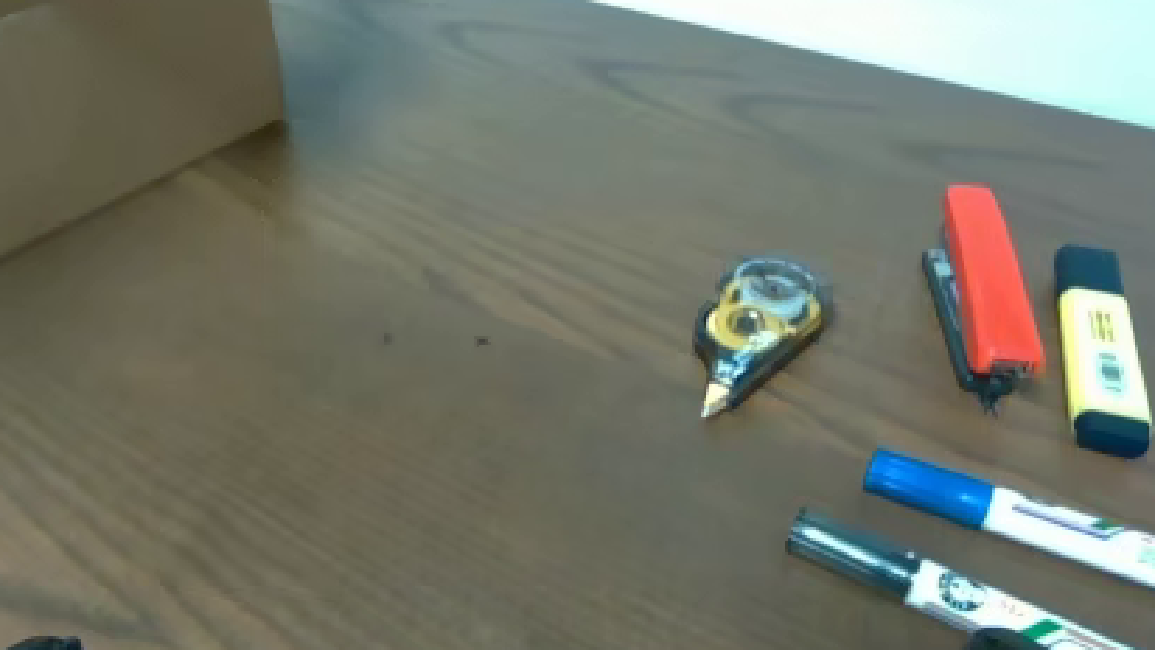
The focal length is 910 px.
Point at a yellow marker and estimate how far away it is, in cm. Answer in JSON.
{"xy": [1108, 396], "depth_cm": 32.6}
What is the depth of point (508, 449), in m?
0.325
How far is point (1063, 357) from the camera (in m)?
0.355
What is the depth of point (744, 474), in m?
0.317
